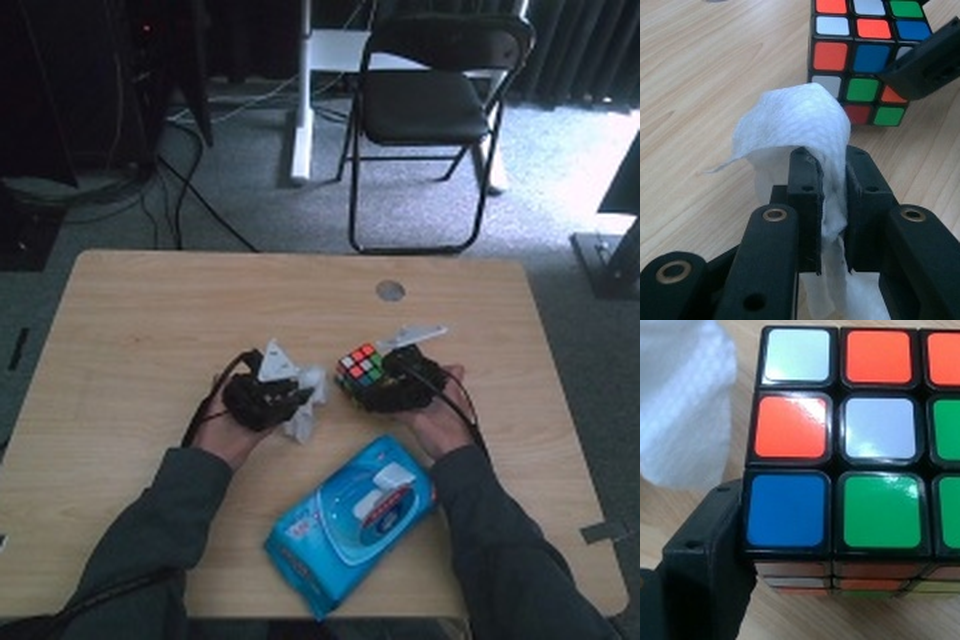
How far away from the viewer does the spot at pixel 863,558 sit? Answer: 6.7 cm from the camera.
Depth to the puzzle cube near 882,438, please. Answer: The puzzle cube near 882,438 sits about 7.5 cm away.
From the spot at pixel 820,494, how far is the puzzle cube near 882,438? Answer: Around 1.6 cm.
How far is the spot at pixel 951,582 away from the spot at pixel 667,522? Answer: That's roughly 11.7 cm.
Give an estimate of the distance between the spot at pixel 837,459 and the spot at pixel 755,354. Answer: ~14.1 cm
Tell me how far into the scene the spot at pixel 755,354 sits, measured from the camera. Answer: I'd estimate 20.1 cm.
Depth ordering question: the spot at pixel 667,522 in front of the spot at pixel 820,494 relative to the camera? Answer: no
